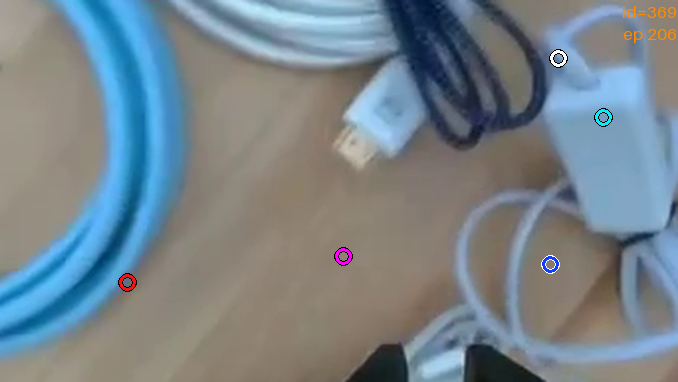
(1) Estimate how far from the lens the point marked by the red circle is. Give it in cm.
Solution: Around 19.0 centimetres.
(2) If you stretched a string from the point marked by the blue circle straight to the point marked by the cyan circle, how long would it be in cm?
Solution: Close to 6.6 centimetres.
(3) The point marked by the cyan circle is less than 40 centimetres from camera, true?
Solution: yep
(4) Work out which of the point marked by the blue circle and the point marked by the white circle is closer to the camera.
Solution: The point marked by the white circle is in front.
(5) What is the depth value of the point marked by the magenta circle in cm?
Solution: Somewhere near 20.2 centimetres.
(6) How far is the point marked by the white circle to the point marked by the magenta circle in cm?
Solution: Best guess: 8.5 centimetres.
